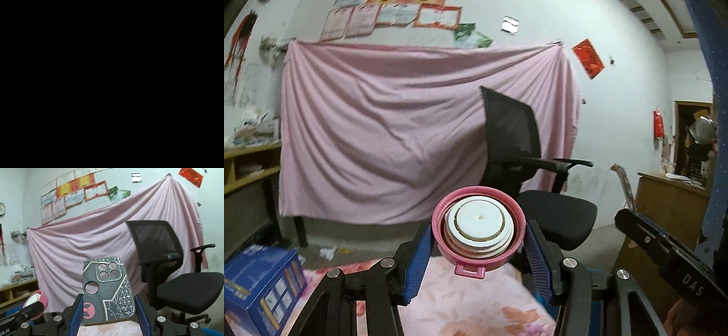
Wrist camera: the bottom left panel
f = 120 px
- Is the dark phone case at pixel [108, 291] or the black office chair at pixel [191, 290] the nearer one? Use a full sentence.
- Between the dark phone case at pixel [108, 291] and the black office chair at pixel [191, 290], the one closer to the camera is the dark phone case.
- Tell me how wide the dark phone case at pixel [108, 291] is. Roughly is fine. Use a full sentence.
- A grasp on the dark phone case at pixel [108, 291] requires a jaw opening of about 5 centimeters.
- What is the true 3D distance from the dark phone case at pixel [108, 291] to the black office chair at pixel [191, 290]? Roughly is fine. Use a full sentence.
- The black office chair at pixel [191, 290] lies at a distance from the dark phone case at pixel [108, 291] of about 56 centimeters.
